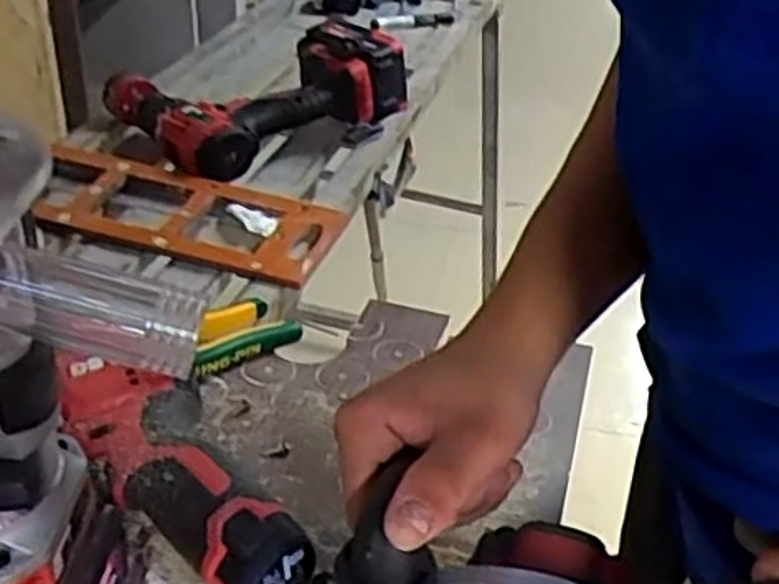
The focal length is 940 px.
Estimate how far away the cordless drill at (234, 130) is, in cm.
99.1
